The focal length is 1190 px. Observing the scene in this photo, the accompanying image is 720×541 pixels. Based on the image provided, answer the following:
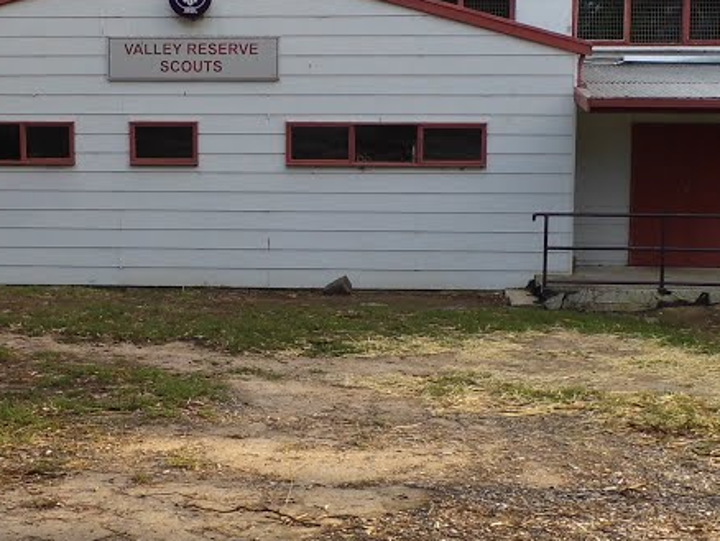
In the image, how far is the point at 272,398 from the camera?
8.77 metres

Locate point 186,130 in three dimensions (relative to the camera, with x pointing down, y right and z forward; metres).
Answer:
(-1.81, -2.24, 15.16)

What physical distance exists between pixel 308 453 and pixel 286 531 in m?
1.48

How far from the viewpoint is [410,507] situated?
629 cm

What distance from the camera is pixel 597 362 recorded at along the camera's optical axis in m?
10.6

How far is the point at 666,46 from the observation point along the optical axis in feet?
59.5

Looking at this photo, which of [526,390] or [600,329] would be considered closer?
[526,390]

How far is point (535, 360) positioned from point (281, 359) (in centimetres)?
225

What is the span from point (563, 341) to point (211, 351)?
350cm

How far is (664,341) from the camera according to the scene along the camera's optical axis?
11.9 metres

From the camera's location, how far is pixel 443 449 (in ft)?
24.5

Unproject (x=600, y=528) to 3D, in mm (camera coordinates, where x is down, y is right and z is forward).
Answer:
(1281, 1193, 6026)

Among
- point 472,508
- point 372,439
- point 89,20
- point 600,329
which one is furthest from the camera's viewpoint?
point 89,20

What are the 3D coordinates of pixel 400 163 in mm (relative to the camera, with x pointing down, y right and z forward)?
(-1370, 506, 15162)

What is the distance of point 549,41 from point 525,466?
877cm

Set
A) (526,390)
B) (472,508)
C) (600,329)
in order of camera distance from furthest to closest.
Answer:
(600,329) → (526,390) → (472,508)

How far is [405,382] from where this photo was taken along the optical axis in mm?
9552

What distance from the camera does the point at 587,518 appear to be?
6172 mm

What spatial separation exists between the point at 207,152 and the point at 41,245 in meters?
2.50

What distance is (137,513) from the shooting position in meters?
5.96

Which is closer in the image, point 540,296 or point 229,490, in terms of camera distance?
point 229,490

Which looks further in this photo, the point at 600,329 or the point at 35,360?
the point at 600,329

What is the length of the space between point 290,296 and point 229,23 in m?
3.55
